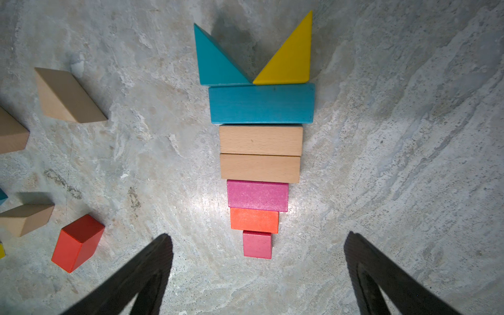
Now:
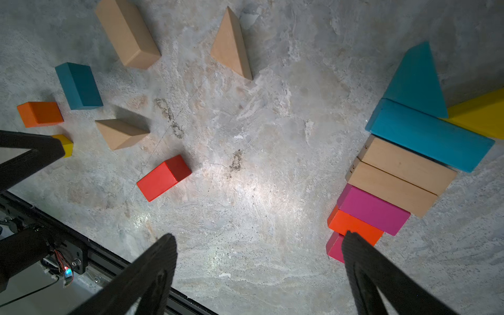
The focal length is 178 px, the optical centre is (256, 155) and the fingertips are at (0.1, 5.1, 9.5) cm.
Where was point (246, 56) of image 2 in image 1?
[92, 101]
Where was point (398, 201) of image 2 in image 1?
[271, 177]
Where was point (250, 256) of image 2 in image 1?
[192, 286]
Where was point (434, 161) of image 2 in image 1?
[277, 124]
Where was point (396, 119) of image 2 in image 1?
[223, 102]
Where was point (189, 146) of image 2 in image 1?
[91, 203]
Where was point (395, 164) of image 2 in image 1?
[248, 143]
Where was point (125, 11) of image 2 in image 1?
out of view
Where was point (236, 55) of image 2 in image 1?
[62, 106]
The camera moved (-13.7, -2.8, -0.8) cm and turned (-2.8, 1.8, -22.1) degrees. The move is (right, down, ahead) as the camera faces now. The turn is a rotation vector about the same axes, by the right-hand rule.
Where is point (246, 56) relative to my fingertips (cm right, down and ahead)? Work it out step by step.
Match in image 1: (92, 101)
Lens distortion: small
Corrected for the turn = (92, 101) rotated by (2.8, -1.8, 22.1) degrees = (113, 27)
Disparity in x = 113 - 246 = -133 px
Pixels from centre = 113 - 256 = -143 px
Depth = (focal length * move right - pixels from centre * move ahead) / disparity = (178 * (-13.7) - (-143) * (-0.8)) / (-133) = (-2438.6 - 114.4) / (-133) = -2553 / (-133) = 19.2 cm
Right of the camera ~ -1.1 cm
Down from the camera ~ -10.0 cm
Offset = (right, down, depth) - fingertips = (-1.1, -10.0, 19.2) - (0.1, 5.1, 9.5) = (-1.2, -15.1, 9.7) cm
Between the fingers? no
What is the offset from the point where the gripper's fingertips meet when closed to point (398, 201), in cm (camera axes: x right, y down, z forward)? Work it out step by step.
Match in image 1: (271, 177)
Lens distortion: small
Corrected for the turn = (271, 177) rotated by (2.8, -1.8, 22.1) degrees = (258, 171)
Disparity in x = 258 - 398 = -140 px
Pixels from centre = 258 - 256 = 2 px
Depth = (focal length * move right - pixels from centre * move ahead) / disparity = (178 * (-13.7) - 2 * (-0.8)) / (-140) = (-2438.6 - (-1.6)) / (-140) = -2437 / (-140) = 17.4 cm
Right of the camera ~ 13.9 cm
Down from the camera ~ 4.2 cm
Offset = (right, down, depth) - fingertips = (13.9, 4.2, 17.4) - (0.1, 5.1, 9.5) = (13.8, -0.9, 7.9) cm
Between the fingers? no
